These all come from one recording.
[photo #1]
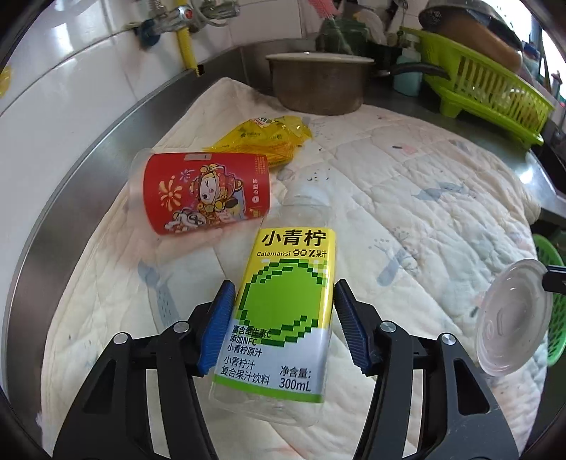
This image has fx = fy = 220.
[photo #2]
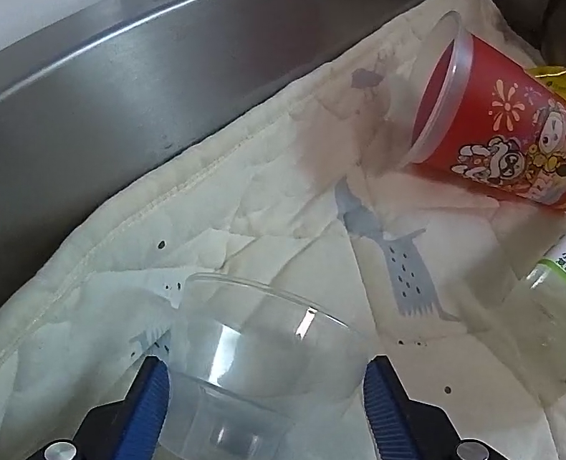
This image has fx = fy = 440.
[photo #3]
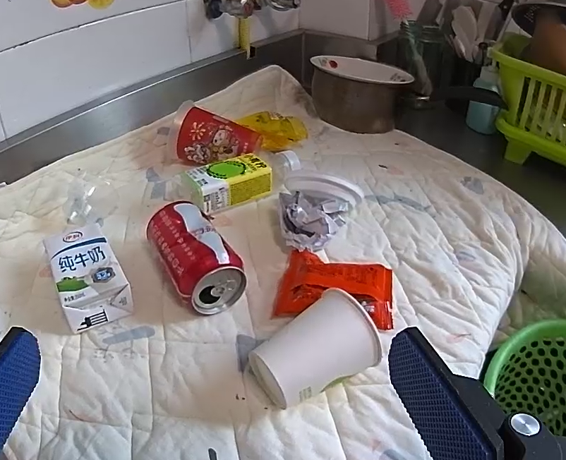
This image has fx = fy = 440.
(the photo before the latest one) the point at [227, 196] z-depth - 0.17 meters
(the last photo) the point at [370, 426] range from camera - 0.31 meters
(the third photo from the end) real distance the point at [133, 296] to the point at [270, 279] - 0.16 meters
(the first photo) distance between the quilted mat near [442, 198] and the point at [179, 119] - 0.35 meters
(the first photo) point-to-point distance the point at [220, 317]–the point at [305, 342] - 0.04 meters
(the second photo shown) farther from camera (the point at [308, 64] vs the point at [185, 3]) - the point at [308, 64]
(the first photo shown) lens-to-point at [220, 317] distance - 0.09 meters
